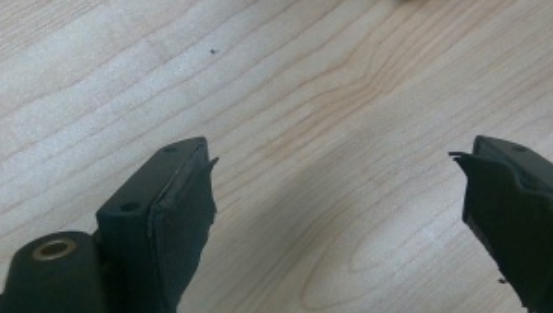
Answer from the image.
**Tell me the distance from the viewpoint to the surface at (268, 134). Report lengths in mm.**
The depth is 152 mm.

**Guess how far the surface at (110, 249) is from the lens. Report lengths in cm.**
Roughly 7.5 cm from the viewpoint.

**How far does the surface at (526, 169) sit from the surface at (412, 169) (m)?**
Straight line: 0.071 m.

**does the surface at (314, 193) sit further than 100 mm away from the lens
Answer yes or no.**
Yes.

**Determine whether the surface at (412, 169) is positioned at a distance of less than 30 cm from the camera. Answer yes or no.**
Yes.

